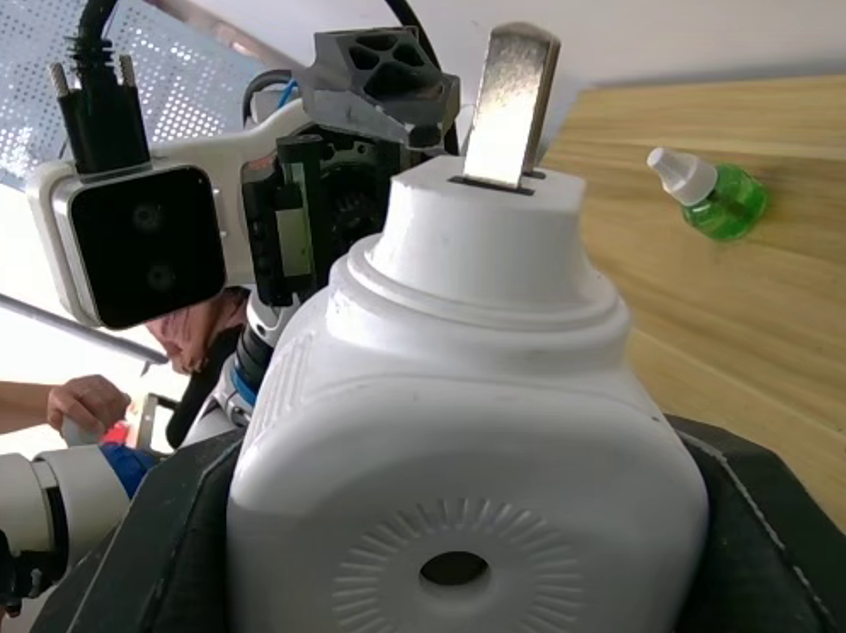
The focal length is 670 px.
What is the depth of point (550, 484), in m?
0.070
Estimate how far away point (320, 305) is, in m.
0.095
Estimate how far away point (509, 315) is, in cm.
7.1
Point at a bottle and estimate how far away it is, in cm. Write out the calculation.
Pixel: (720, 196)
Edges: (687, 222), (715, 165)
Apparent size = √((715 - 687)² + (222 - 165)²) = 64 px
True size ≈ 4.0 cm
Depth = focal length × true size / apparent size = 670 × 4.0 / 64 = 41.9 cm
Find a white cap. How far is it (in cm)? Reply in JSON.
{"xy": [686, 177], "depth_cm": 41.0}
